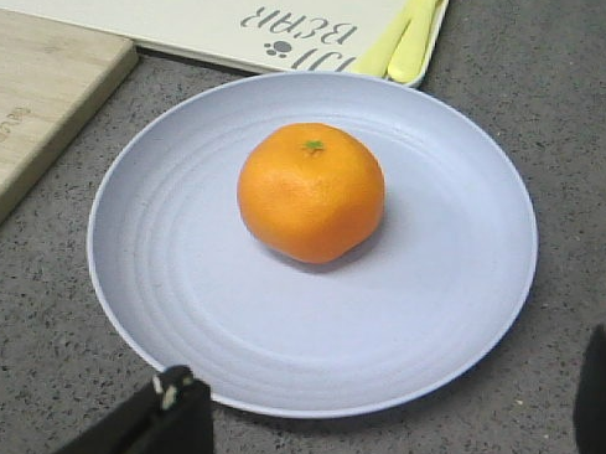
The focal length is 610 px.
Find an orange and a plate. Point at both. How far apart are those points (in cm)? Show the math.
Orange: pixel (311, 191), depth ≈ 28.9 cm
Plate: pixel (207, 290), depth ≈ 31.3 cm
Offset across the image ≈ 7.4 cm
Depth offset = 31.3 - 28.9 = 2.4 cm
Total distance = √(offset across the image² + depth offset²) = √(7.4² + 2.4²) = 7.8 cm
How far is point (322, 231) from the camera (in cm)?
29.4
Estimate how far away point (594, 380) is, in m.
0.10
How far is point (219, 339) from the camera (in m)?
0.30
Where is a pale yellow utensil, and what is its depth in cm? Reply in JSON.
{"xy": [410, 32], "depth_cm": 45.5}
